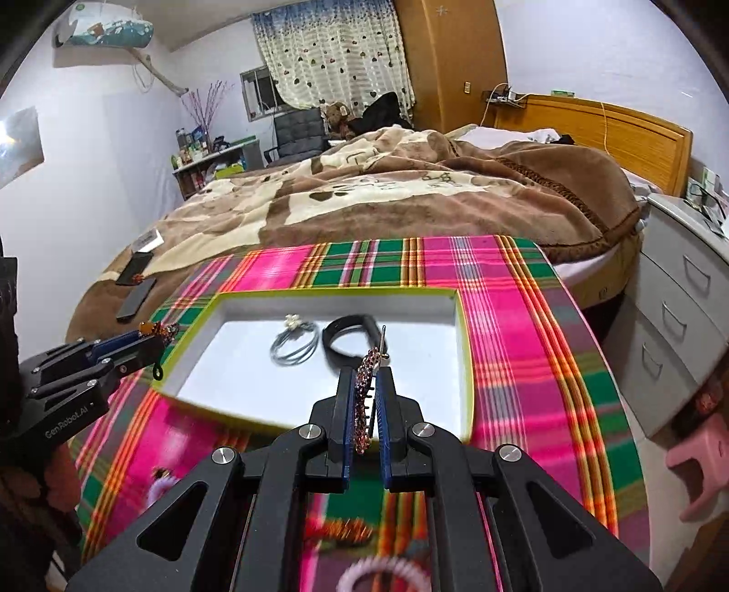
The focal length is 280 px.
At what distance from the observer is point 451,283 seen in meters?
0.320

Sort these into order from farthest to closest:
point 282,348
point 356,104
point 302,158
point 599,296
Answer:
point 356,104
point 302,158
point 599,296
point 282,348

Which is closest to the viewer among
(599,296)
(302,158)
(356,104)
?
(599,296)

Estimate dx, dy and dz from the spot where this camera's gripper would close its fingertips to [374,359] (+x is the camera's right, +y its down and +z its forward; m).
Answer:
(0.005, -0.007, 0.021)

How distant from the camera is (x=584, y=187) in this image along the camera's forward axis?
0.532m

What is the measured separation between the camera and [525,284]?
0.295 m

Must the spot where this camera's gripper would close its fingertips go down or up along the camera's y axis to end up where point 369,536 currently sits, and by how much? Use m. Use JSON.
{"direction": "down", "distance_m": 0.109}

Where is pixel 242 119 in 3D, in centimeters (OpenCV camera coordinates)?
(-114.1, -176.4, 205.6)

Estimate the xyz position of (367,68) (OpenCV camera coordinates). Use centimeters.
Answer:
(3.9, -214.1, 185.9)

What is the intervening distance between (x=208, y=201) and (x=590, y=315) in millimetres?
1555

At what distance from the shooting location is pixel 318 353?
26.0 centimetres

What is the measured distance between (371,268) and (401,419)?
29.5cm

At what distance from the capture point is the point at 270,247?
625 millimetres

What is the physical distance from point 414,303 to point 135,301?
668mm

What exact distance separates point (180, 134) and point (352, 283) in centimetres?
275.8

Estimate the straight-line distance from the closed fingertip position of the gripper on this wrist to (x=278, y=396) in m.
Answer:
0.130

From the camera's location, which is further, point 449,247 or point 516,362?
point 449,247

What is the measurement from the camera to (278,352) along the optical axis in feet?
0.876

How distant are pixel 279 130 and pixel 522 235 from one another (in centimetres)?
240.3

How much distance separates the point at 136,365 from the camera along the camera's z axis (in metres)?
0.138

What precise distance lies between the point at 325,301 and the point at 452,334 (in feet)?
0.436

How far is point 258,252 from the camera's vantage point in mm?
466

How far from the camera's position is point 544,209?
22.98 inches

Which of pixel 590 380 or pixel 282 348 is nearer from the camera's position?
pixel 590 380

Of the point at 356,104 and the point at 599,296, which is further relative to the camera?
the point at 356,104

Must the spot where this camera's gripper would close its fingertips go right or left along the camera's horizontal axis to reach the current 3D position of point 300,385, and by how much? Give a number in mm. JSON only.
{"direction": "left", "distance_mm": 55}

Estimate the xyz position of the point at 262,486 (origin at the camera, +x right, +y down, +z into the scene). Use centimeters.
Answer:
(-2.3, 4.2, 5.2)
